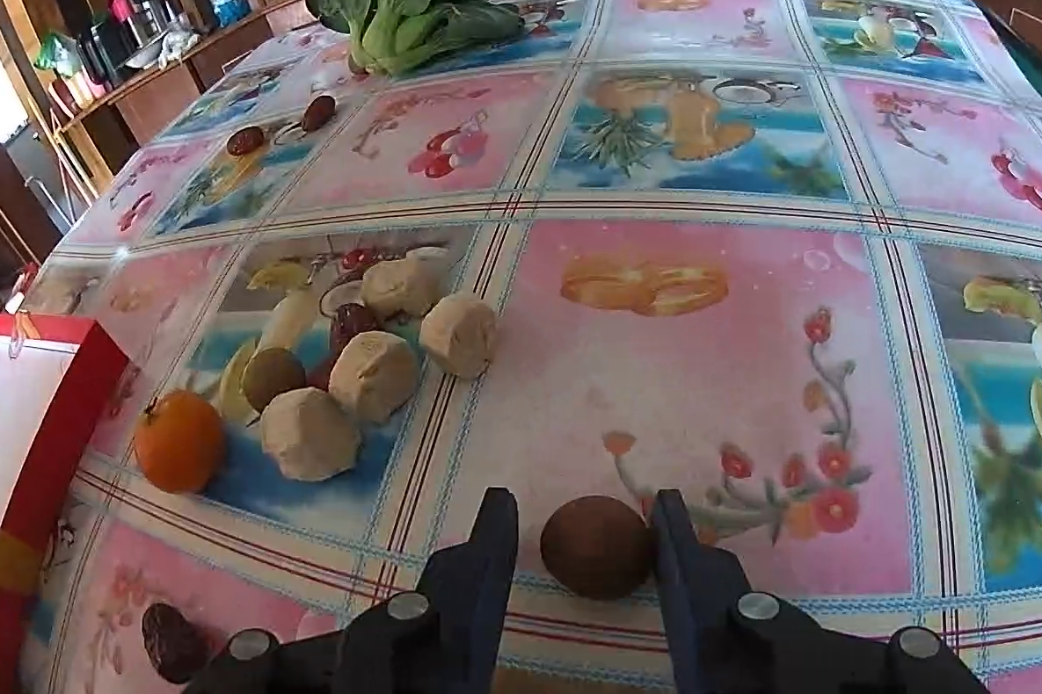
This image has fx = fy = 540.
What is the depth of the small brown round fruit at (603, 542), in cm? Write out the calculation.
Actual span ≈ 2.3 cm
Endpoints: (562, 584), (635, 510)
Span in the image = √((635 - 562)² + (584 - 510)²) = 104 px
Depth = focal length · actual span / span in the image = 540 · 2.3 / 104 = 11.9 cm
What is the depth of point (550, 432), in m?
0.15
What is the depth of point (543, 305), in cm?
17.7
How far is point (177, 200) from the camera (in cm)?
29.6
